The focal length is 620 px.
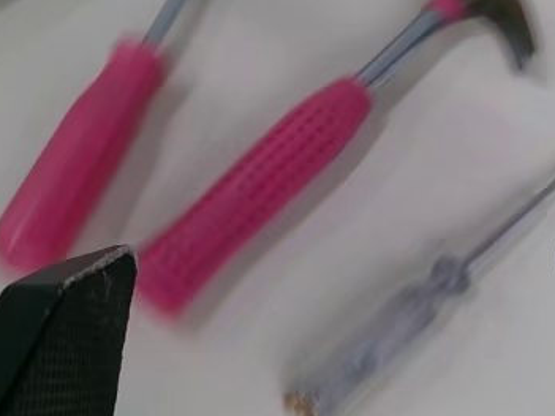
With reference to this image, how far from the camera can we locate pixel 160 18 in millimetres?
225

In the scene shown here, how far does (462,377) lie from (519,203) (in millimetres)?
62

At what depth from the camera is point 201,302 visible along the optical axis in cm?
19.1

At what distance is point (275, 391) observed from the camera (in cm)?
18.2

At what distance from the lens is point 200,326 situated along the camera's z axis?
189 millimetres

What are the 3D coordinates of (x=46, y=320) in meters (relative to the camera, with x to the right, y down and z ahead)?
(-0.026, 0.013, 0.069)

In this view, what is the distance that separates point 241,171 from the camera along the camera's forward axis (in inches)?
7.72

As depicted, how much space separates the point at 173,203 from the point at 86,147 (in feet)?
0.105

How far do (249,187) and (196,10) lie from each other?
0.080 metres

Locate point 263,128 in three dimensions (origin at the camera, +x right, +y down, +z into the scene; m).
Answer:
(-0.005, -0.027, 0.213)

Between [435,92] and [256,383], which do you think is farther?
[435,92]

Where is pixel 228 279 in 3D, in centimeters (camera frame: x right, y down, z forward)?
(-1.5, 2.2, 19.4)

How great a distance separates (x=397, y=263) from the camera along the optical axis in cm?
19.6

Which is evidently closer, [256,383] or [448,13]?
[256,383]

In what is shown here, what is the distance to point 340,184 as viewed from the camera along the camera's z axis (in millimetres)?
206

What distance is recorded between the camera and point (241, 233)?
194 mm

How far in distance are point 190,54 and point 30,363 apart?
0.175 metres

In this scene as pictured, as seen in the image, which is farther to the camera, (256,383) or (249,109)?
(249,109)

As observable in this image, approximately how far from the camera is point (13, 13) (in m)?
0.230

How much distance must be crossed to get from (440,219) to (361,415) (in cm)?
6.8
